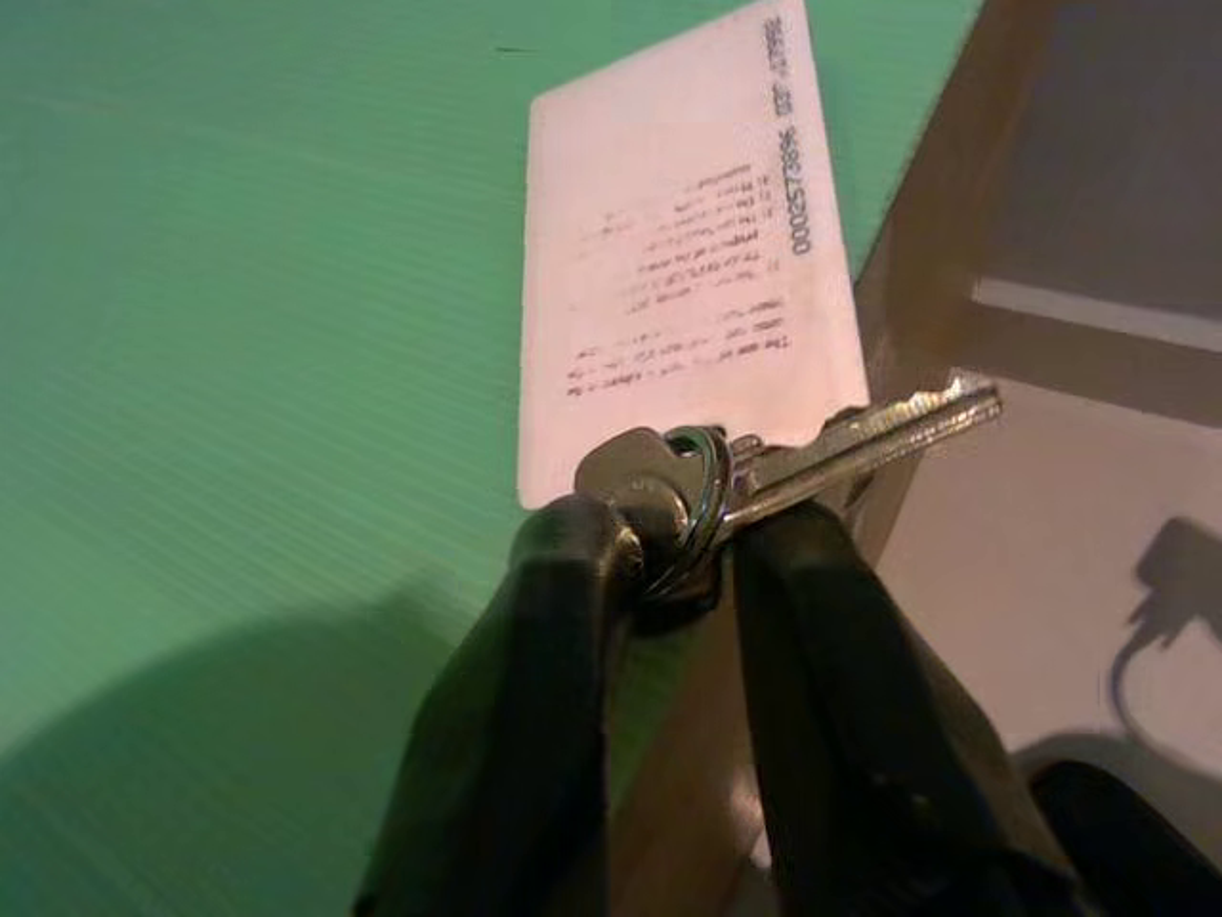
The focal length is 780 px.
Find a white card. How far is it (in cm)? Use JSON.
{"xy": [667, 249], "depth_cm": 13.5}
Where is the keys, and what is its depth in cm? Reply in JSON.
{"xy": [766, 469], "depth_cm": 10.0}
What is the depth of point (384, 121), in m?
0.191
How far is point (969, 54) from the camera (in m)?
0.149
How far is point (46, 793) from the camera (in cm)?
13.6
